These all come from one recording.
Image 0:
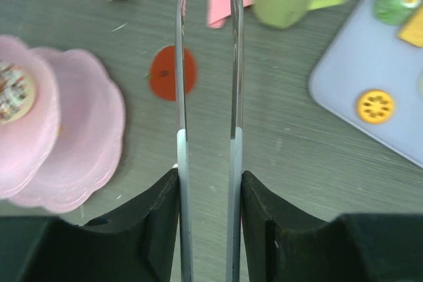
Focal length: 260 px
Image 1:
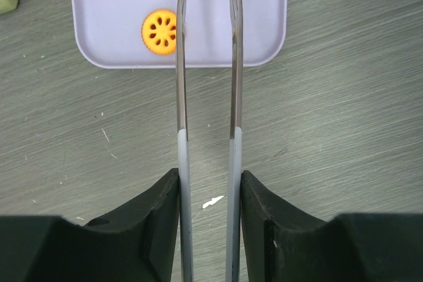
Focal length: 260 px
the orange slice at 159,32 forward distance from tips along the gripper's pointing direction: 7.1 inches.
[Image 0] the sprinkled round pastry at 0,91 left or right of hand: Left.
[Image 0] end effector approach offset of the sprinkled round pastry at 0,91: 5.8 inches.
